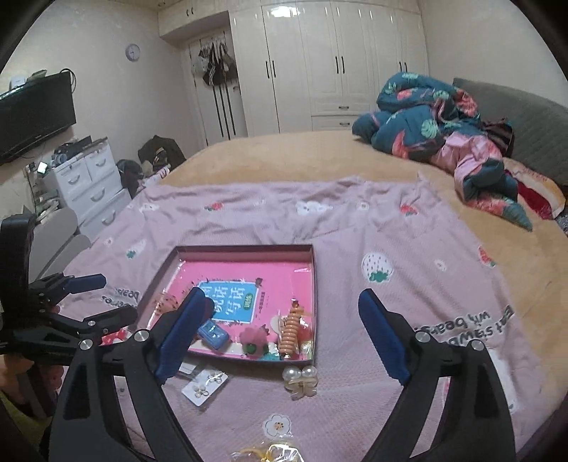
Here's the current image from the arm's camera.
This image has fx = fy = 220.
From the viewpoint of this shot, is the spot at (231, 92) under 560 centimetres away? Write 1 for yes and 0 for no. 1
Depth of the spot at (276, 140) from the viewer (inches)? 55 inches.
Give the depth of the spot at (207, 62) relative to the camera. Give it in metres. 2.29 metres.
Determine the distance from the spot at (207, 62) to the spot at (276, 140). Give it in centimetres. 231 centimetres.
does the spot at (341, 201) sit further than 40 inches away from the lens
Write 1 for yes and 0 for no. 0
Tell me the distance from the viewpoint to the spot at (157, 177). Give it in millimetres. 1608 millimetres.
